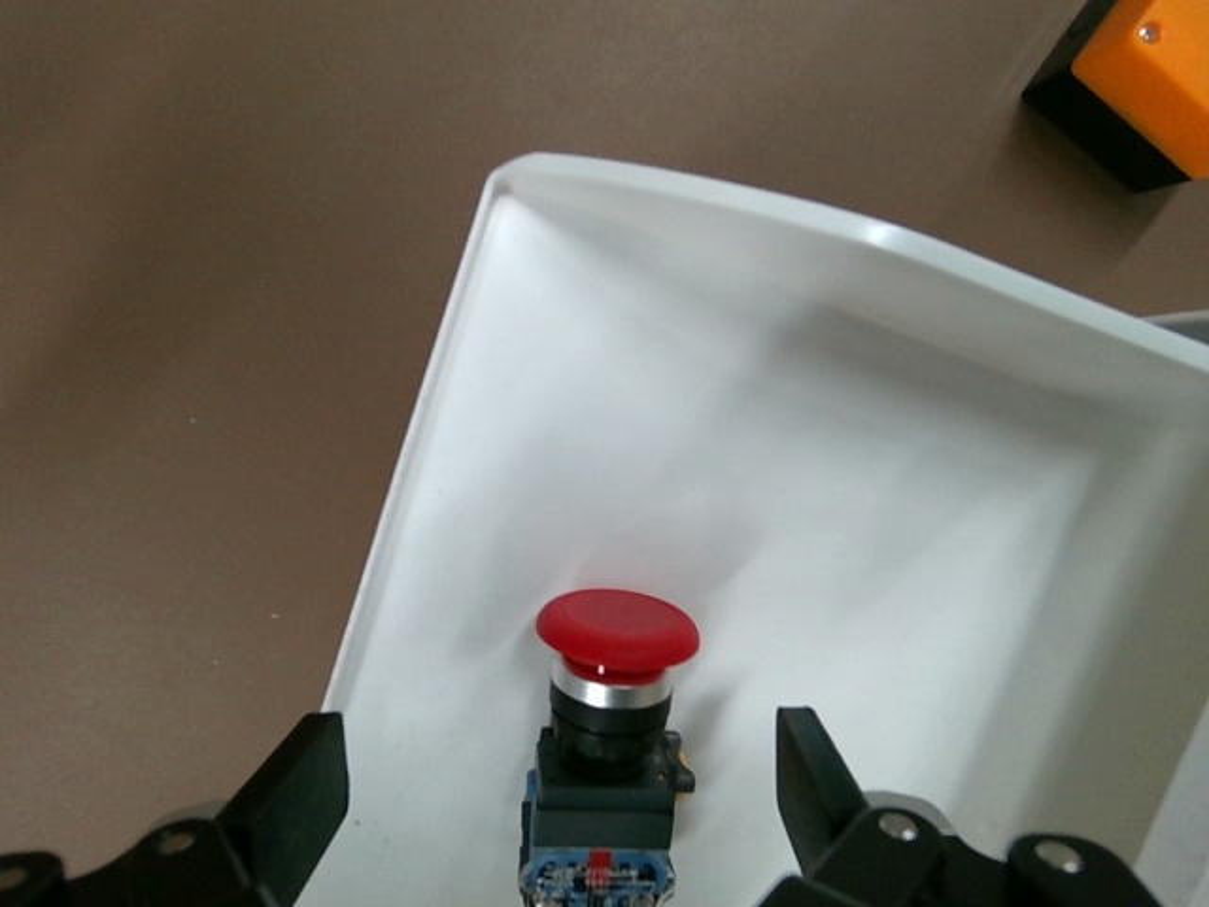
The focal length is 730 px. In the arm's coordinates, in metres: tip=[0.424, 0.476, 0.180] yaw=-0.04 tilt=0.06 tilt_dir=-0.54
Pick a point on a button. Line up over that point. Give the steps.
Button: pixel (609, 730)
Spot straight below the gripper: (560, 718)
Offset right in the picture ≈ 0.010 m
Offset up in the picture ≈ -0.002 m
Picture right, in the arm's axes = (cos(yaw), sin(yaw)) = (cos(-0.04), sin(-0.04)) = (0.999, -0.040)
Picture up, in the arm's axes = (-sin(yaw), cos(yaw)) = (0.040, 0.999)
Move = offset right × picture right + offset up × picture up = 0.010 × (0.999, -0.040) + (-0.002) × (0.040, 0.999) = (0.010, -0.002) m
Goal = tip + move = (0.424, 0.476) + (0.010, -0.002) = (0.434, 0.474) m
Distance to move = √(0.010² + (-0.002)²) = 0.010 m
Lined up to begin with (within 0.02 m)? 0.010 < 0.02, so yes
